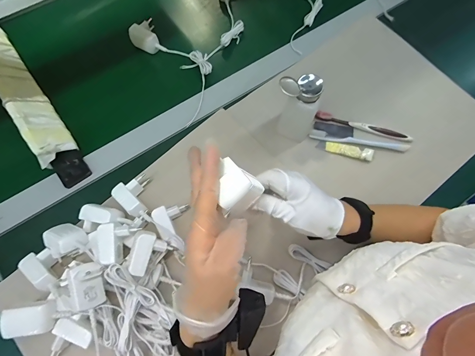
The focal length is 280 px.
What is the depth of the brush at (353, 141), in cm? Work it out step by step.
Edges: (309, 133), (407, 150)
Actual span across the line of sight ≈ 18.6 cm
Span in pixels = √((407 - 309)² + (150 - 133)²) = 99 px
Distance = focal length · actual span / span in pixels = 280 · 18.6 / 99 = 52.6 cm
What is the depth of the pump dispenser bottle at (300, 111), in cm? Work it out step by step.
Edges: (303, 74), (300, 142)
Actual span across the line of sight ≈ 11.2 cm
Span in pixels = √((303 - 300)² + (142 - 74)²) = 68 px
Distance = focal length · actual span / span in pixels = 280 · 11.2 / 68 = 46.1 cm
